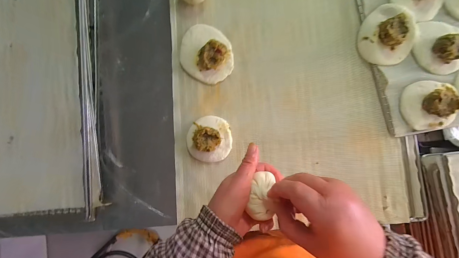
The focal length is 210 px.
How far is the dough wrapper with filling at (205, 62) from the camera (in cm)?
38.2
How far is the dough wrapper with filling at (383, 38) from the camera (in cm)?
35.8
